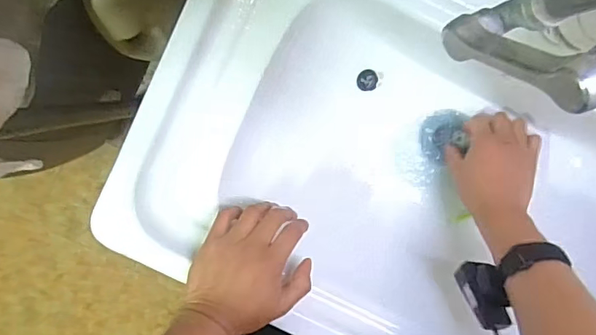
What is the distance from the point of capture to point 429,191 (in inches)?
24.95

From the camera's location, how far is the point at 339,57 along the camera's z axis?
57.4 cm

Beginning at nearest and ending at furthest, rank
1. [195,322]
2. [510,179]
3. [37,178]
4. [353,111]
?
[195,322], [510,179], [353,111], [37,178]

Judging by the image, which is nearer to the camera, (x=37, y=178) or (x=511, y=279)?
(x=511, y=279)

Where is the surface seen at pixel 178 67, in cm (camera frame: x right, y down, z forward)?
(-11.5, -9.7, 46.8)

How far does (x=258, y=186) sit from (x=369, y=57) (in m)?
0.206

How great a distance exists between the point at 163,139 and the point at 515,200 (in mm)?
386

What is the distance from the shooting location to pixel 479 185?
0.551 meters

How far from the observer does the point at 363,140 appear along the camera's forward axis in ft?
2.021

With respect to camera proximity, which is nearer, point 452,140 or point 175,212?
point 175,212

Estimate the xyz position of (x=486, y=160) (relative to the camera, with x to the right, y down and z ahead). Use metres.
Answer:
(0.214, -0.008, 0.550)

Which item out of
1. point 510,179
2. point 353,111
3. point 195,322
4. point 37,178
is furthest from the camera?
point 37,178

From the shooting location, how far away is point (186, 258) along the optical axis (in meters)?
0.498

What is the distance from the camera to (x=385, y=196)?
0.627 metres

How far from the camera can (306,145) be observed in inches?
23.15

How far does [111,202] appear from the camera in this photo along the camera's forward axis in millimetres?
483

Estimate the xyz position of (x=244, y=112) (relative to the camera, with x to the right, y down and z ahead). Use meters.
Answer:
(-0.056, -0.057, 0.505)

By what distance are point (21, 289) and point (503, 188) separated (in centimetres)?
139.5

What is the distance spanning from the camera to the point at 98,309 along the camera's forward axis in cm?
141.3

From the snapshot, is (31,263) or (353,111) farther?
(31,263)

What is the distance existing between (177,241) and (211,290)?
0.067 metres

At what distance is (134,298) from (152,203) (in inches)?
41.14

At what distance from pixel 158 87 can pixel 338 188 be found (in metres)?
0.257
